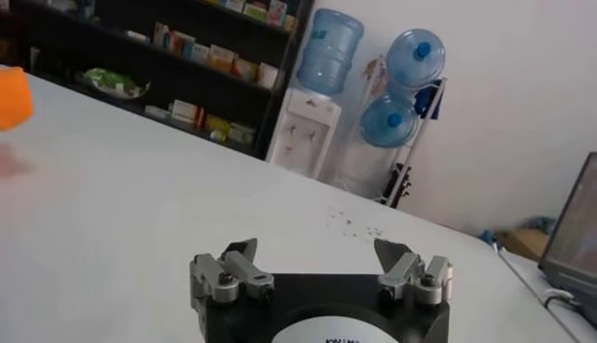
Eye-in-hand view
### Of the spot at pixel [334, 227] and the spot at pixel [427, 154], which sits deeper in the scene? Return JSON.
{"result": "spot at pixel [427, 154]"}

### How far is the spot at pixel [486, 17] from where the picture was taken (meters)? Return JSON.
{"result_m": 1.64}

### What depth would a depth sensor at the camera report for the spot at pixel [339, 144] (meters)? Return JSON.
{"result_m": 1.93}

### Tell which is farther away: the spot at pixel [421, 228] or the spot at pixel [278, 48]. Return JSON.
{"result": "spot at pixel [278, 48]"}

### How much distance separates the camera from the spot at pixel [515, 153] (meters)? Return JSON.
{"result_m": 1.85}

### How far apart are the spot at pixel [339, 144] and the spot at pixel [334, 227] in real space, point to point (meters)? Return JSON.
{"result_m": 1.45}

